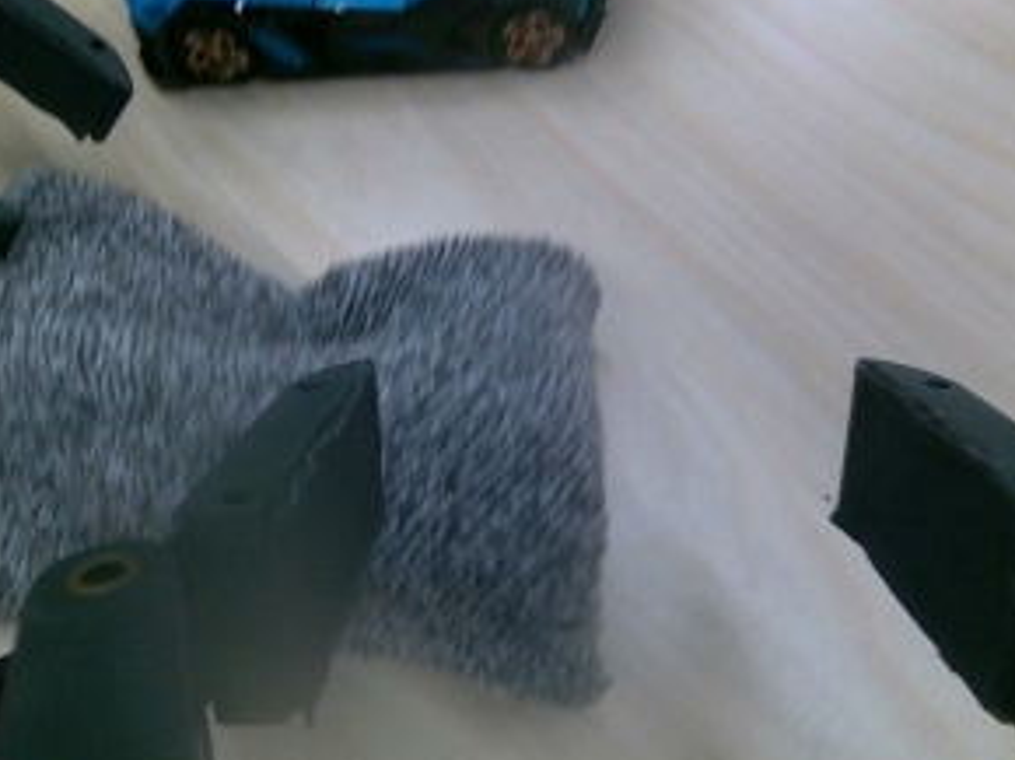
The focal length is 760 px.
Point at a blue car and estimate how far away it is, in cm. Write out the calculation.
Pixel: (246, 8)
Opposite edges: (131, 14), (603, 14)
Apparent span = 603 - 131 = 472 px
Physical span ≈ 13.1 cm
Distance from the camera = focal length * physical span / apparent span = 760 * 13.1 / 472 = 21.1 cm
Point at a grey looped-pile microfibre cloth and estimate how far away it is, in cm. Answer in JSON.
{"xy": [33, 422], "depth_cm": 15.1}
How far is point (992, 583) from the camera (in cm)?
7.3
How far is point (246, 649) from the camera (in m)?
0.068
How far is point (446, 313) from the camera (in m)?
0.156
